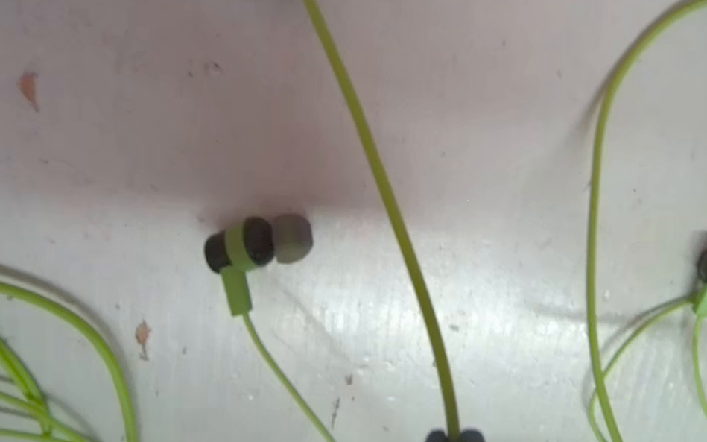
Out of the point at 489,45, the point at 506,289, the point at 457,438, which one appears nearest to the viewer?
the point at 457,438

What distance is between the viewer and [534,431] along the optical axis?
0.531 feet

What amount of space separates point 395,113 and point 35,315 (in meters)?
0.102

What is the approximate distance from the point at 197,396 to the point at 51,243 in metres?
0.053

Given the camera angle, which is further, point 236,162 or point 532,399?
point 532,399

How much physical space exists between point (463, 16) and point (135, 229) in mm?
96

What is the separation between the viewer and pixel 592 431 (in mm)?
162

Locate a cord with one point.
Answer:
[388, 197]

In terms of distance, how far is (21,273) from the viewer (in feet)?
0.464

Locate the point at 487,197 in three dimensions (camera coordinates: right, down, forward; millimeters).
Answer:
(38, -6, 135)

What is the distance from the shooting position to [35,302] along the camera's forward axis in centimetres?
14.2

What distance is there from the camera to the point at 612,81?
0.123 meters

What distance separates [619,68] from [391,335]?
0.313 ft

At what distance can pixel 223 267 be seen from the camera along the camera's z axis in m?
0.131

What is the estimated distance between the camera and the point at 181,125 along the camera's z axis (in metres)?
0.129

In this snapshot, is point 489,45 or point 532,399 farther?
point 532,399

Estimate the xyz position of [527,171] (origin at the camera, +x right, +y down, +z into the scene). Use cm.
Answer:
(4.9, -1.3, 13.2)

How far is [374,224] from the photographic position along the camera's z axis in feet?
0.452
